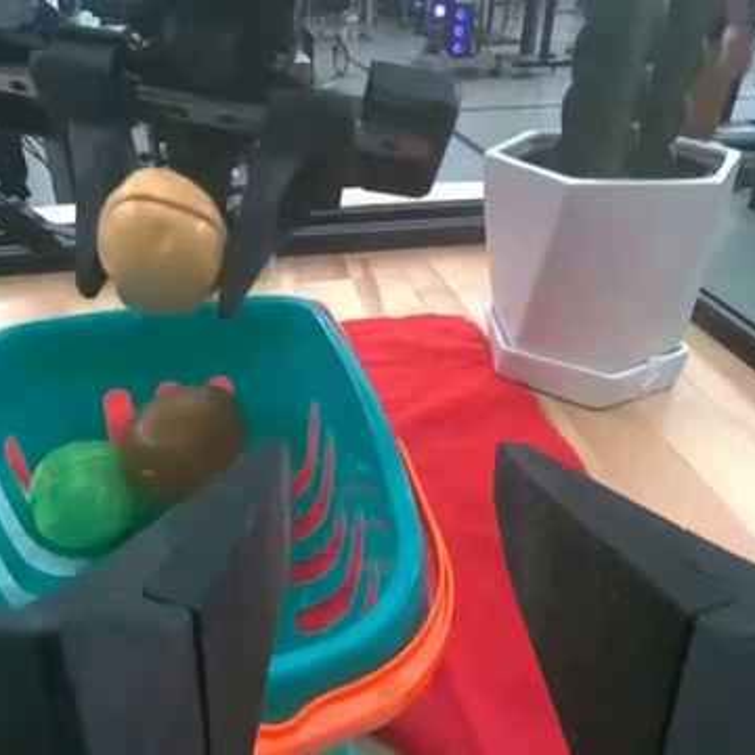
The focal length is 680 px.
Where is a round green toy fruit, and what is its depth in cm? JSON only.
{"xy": [82, 495], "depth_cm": 29.6}
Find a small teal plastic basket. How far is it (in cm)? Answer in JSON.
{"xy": [353, 475], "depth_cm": 27.3}
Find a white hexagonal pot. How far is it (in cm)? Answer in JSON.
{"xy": [611, 263], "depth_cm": 37.4}
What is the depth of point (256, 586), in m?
0.09
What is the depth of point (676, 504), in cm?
34.9
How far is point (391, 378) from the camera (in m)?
0.45
